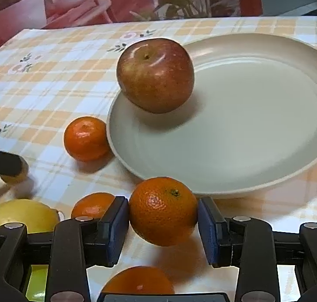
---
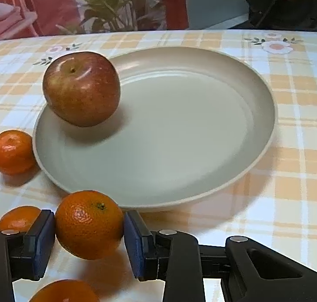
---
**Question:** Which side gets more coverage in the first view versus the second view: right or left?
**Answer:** left

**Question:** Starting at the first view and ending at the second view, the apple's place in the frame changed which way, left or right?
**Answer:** left

